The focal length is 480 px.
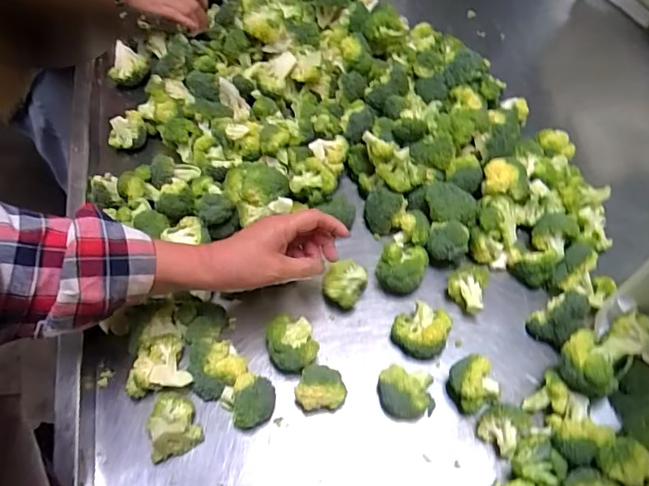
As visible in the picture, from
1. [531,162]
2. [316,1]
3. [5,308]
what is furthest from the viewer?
[316,1]

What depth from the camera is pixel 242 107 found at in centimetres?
67.6

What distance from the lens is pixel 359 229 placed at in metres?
0.597

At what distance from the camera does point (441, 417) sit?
466 mm

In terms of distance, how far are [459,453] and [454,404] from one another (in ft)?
0.149

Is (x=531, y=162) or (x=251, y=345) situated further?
(x=531, y=162)

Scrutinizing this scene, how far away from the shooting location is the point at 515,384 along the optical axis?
480mm

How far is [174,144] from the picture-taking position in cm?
64.4

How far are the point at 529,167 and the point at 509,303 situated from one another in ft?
0.608

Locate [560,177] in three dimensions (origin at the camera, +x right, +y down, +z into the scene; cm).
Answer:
(30.2, -8.4, 59.1)

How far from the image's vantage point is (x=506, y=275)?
55.3 centimetres

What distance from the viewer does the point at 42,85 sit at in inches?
32.65

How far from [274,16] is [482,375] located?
549mm

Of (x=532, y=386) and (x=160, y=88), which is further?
(x=160, y=88)

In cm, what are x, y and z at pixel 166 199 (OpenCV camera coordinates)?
(-17.7, -4.9, 54.7)

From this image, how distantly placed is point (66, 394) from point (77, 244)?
0.535 ft

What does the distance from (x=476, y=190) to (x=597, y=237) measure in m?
0.153

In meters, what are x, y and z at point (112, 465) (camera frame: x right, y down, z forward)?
(-0.195, 0.207, 0.455)

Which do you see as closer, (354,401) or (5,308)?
(5,308)

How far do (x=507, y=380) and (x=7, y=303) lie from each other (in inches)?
17.59

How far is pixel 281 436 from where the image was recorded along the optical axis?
18.13 inches

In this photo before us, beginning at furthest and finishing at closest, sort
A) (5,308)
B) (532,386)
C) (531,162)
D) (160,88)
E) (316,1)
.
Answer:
(316,1)
(160,88)
(531,162)
(532,386)
(5,308)

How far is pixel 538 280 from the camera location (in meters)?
0.525
